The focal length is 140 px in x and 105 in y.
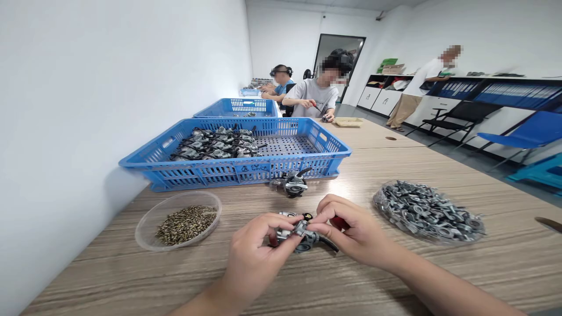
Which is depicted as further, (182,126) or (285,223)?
(182,126)

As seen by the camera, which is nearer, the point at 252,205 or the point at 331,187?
the point at 252,205

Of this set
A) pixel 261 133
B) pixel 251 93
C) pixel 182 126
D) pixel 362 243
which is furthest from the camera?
pixel 251 93

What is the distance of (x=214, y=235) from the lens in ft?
0.988

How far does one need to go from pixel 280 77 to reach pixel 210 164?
1747 millimetres

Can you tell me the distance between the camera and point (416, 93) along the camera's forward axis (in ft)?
7.678

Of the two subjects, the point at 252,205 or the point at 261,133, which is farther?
the point at 261,133

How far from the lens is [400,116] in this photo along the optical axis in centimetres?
280.9

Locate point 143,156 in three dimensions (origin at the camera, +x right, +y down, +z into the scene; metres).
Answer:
(-0.386, -0.003, 0.380)

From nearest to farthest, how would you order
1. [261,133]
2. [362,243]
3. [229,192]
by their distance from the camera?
[362,243], [229,192], [261,133]

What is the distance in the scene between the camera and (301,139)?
2.411 ft

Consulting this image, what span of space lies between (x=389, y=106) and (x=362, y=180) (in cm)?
462.4

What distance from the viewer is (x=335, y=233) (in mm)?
195

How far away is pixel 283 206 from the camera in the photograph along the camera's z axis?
37.5cm

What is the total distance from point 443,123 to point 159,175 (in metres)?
4.062

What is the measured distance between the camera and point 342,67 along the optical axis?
96.0 centimetres

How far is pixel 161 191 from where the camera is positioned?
40.6 cm

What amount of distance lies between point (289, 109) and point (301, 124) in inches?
40.70

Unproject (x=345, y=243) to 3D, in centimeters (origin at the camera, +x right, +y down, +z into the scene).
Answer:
(8.3, 15.5, 18.9)

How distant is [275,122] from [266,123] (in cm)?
5.2

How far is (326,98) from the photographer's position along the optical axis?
133.9 cm

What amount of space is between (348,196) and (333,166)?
0.129m

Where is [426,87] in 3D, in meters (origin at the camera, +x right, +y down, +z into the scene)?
(2.337, -1.520, 2.267)
